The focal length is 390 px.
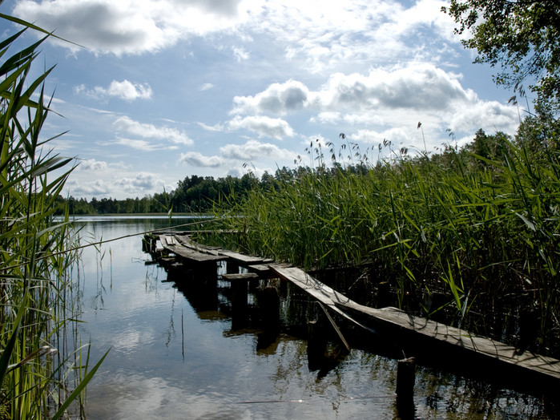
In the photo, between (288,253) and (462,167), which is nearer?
(462,167)

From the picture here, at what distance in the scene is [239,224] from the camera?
28.4 ft

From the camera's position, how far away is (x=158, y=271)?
11079mm

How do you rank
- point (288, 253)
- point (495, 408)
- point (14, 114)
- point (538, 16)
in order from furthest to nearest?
1. point (538, 16)
2. point (288, 253)
3. point (495, 408)
4. point (14, 114)

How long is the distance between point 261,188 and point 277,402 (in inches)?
232

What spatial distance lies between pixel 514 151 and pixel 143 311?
5722 millimetres

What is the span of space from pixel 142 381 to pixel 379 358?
2.35m

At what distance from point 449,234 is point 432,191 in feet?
1.56

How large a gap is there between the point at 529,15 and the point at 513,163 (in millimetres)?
12058

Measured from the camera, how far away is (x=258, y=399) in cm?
332

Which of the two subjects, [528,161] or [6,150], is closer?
[6,150]

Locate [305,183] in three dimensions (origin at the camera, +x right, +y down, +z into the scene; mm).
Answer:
(432, -450, 6569)

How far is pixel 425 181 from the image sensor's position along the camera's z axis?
14.9 feet

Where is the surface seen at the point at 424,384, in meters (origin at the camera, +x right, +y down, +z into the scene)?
(1.26, 1.52, 3.40)

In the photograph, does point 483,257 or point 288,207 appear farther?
point 288,207

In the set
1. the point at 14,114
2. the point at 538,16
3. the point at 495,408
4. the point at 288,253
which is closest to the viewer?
the point at 14,114

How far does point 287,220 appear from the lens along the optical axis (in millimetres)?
6300

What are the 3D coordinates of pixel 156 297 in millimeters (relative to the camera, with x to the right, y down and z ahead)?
(-2363, 1683, 7540)

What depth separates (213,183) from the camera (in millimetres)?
11927

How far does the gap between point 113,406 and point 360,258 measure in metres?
3.47

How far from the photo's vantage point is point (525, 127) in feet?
13.0

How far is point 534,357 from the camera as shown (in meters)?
2.68

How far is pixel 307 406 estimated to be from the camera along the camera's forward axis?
123 inches
